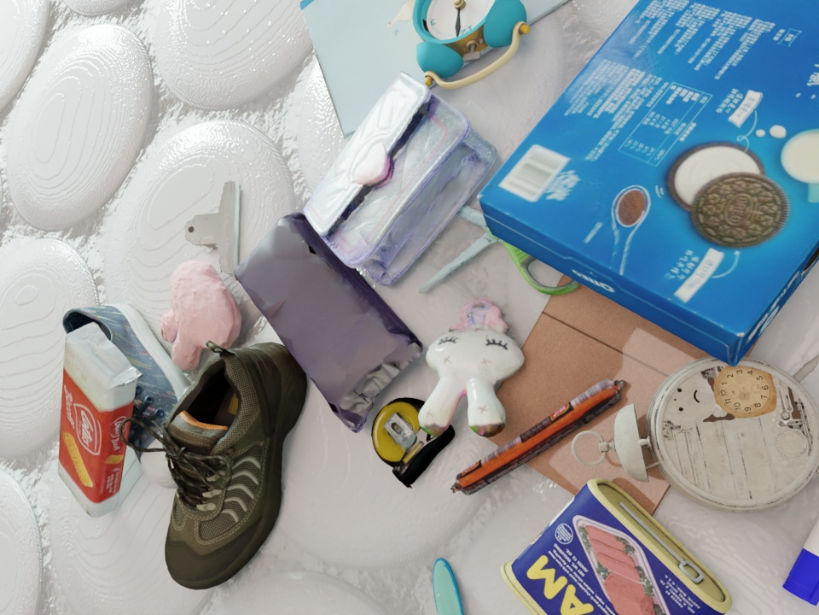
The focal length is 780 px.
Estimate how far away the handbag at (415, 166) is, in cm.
68.4
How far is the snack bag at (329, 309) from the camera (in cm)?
70.1
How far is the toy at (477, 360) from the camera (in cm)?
61.2
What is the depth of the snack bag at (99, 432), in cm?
76.0
